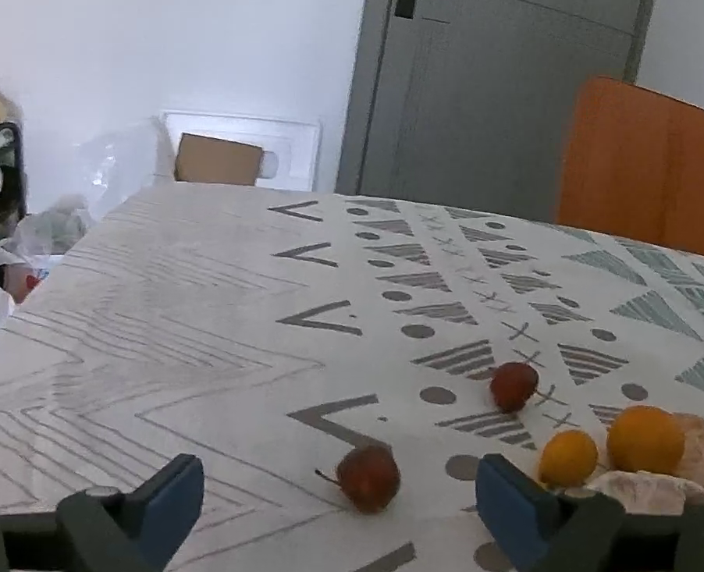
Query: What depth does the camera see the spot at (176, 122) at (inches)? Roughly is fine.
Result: Depth: 63 inches.
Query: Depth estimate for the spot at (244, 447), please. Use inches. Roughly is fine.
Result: I'd say 9 inches.
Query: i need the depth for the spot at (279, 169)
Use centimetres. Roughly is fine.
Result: It's 168 centimetres away.
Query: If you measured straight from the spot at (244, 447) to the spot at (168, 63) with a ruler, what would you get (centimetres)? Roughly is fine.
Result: About 157 centimetres.
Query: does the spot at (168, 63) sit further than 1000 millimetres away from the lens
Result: yep
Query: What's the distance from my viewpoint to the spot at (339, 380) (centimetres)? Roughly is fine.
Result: Roughly 27 centimetres from the viewpoint.
